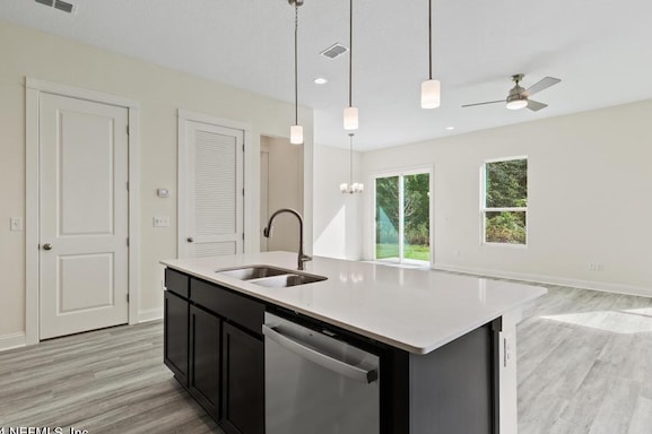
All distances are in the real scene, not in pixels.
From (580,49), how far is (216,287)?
397 centimetres

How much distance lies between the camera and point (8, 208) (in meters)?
2.90

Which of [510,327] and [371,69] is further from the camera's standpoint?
[371,69]

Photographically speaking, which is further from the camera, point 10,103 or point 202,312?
point 10,103

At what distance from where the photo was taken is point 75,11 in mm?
2730

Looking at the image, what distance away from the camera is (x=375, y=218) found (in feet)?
28.4

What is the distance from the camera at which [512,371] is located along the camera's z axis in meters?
1.40

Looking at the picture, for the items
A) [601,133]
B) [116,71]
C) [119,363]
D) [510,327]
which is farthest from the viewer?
[601,133]

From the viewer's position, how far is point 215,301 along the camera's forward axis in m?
1.78

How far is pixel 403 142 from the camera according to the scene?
7.69 metres

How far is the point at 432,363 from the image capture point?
1.03 metres

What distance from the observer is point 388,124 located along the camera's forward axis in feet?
20.2

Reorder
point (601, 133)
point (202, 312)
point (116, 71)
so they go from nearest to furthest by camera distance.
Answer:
point (202, 312), point (116, 71), point (601, 133)

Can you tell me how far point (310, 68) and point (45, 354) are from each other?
3.66 meters

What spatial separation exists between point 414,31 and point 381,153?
17.6ft

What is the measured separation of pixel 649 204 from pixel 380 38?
15.0 feet

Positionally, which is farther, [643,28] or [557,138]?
[557,138]

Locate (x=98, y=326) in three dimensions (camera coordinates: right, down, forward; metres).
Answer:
(-2.25, 1.08, 3.37)

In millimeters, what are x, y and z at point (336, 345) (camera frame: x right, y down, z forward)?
(33, 425, 1135)

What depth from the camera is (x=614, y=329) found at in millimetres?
3419

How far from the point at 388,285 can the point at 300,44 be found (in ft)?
8.67

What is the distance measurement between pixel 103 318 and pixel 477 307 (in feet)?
11.7

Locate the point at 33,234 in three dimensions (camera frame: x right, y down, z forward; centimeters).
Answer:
(-260, 16, 300)
